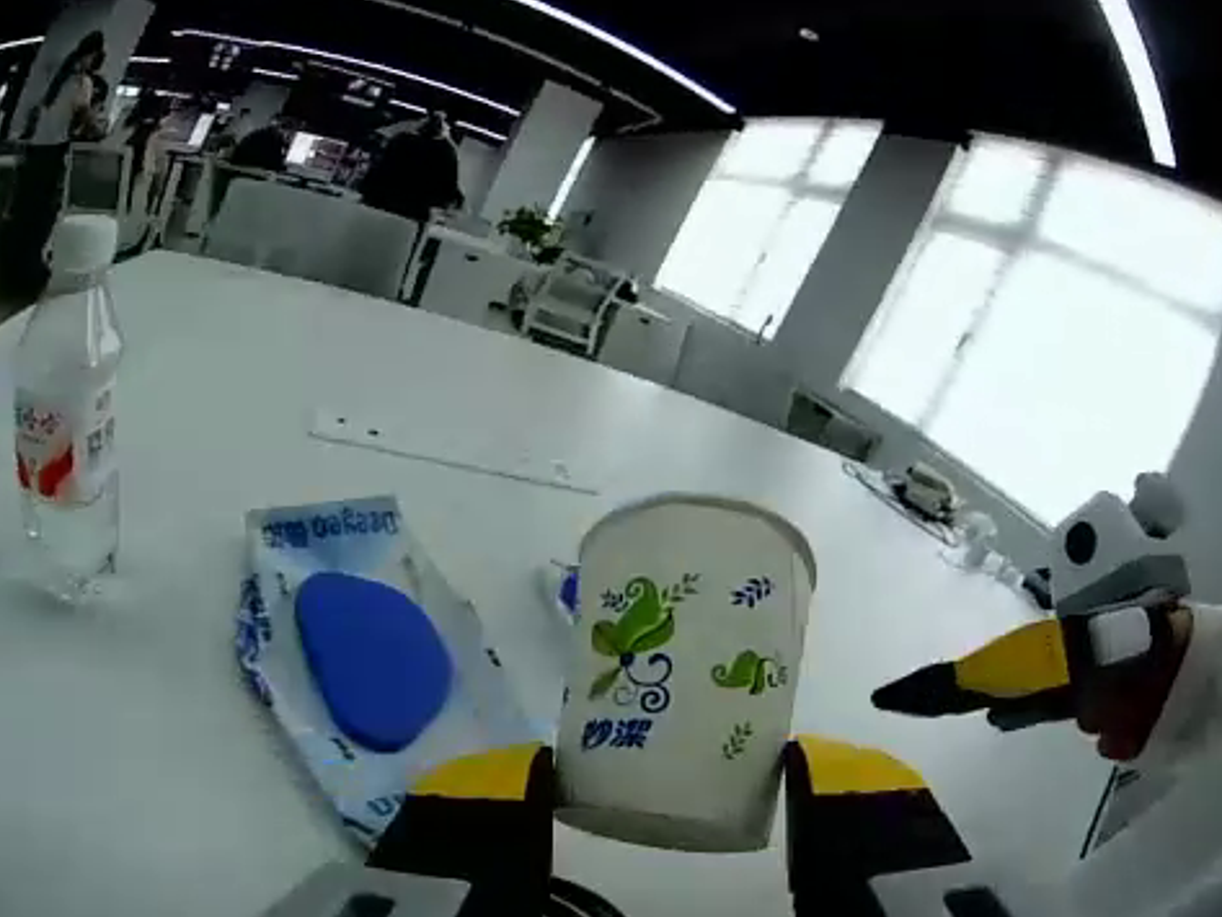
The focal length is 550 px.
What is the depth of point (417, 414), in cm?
51.1
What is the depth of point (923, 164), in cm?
248.2
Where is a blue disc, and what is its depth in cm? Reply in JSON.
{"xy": [381, 665], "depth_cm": 22.6}
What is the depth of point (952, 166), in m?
2.35
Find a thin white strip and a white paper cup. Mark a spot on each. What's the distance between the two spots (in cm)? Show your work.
Thin white strip: at (649, 60), depth ≈ 315.9 cm
White paper cup: at (696, 582), depth ≈ 11.4 cm
Offset in the image plane ≈ 343.4 cm
Depth offset = 315.9 - 11.4 = 304.5 cm
Distance = sqrt(offset in the image plane^2 + depth offset^2) = sqrt(343.4^2 + 304.5^2) = 459.0 cm
